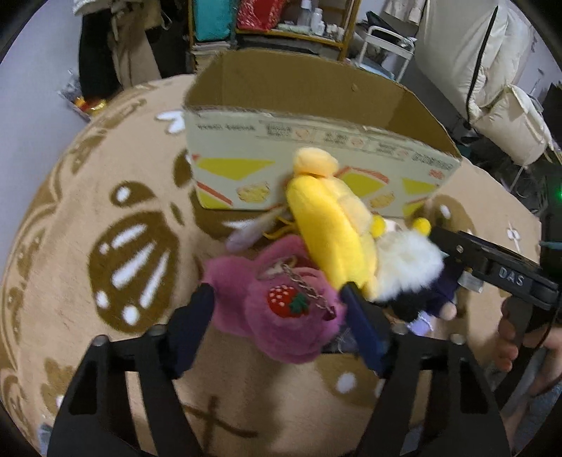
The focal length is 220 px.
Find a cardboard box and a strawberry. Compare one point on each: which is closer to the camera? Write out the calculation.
Cardboard box: pixel (258, 105), depth ≈ 24.4 cm
Strawberry: pixel (285, 300), depth ≈ 10.2 cm
Comparison: 10.2 < 24.4
Answer: strawberry
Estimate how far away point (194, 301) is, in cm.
9.1
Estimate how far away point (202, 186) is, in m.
0.171
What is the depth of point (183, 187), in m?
0.215
